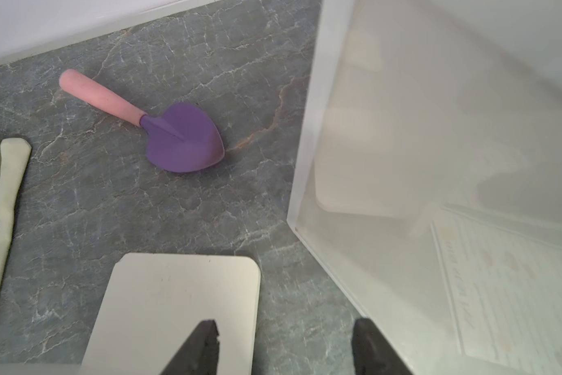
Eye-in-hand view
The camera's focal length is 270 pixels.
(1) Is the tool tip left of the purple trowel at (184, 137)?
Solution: Nope
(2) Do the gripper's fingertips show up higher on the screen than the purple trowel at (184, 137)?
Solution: Nope
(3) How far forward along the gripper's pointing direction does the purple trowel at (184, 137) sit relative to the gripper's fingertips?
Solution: 218 millimeters
